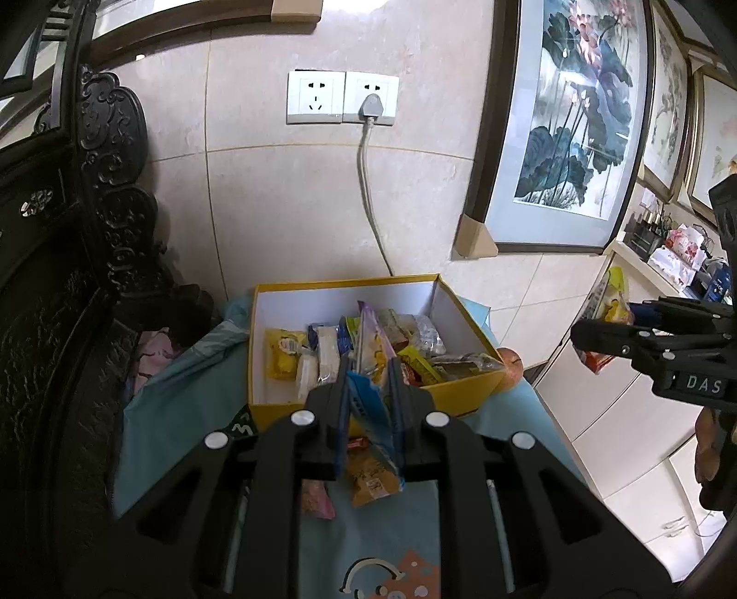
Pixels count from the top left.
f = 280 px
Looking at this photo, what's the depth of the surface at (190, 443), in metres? approx. 0.304 metres
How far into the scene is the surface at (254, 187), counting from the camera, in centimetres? approx. 40.9 centimetres
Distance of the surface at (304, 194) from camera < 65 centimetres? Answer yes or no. yes
